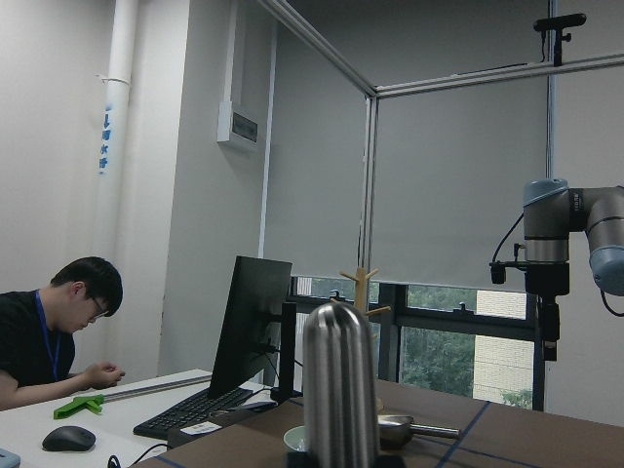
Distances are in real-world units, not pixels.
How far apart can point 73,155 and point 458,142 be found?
7.041ft

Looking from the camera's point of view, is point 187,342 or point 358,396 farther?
point 187,342

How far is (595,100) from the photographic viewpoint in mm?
2166

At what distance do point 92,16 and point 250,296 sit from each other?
236.0cm

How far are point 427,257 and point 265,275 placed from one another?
1.575 meters

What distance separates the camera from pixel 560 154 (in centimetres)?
222.2

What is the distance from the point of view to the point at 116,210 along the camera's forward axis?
255.5cm

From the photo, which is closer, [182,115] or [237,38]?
[182,115]

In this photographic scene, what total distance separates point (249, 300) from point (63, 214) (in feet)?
6.104

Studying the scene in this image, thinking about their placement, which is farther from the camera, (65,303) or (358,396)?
(65,303)

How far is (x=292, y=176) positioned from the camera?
120.64 inches

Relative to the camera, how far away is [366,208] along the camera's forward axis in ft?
4.816

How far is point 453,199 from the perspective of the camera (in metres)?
2.521

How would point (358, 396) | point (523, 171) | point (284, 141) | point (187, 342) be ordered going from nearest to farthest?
point (358, 396)
point (523, 171)
point (187, 342)
point (284, 141)

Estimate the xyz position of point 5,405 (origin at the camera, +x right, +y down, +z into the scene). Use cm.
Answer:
(-85.1, 46.7, 124.9)

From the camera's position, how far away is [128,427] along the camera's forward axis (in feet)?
3.725

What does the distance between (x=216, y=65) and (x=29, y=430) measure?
2226 mm

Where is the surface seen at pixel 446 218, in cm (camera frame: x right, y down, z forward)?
(74.5, -10.0, 253.2)

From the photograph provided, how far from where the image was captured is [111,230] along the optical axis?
2537mm

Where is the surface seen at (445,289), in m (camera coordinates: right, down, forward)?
(0.800, 0.316, 2.739)

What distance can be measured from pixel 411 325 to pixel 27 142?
236.4 cm

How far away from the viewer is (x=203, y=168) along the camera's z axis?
2634mm

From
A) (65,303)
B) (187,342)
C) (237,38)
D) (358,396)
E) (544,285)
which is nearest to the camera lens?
(358,396)
